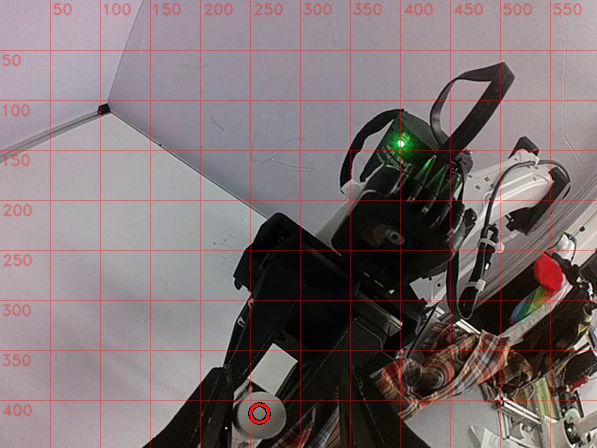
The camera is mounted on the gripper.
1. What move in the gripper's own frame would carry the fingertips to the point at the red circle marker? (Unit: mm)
It's 11 millimetres to the left, 16 millimetres down and 5 millimetres back.
